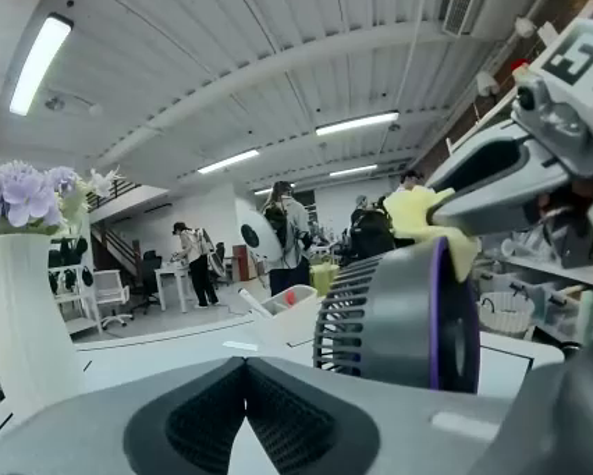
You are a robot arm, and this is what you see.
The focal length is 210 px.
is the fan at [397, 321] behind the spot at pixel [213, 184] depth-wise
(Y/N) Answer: N
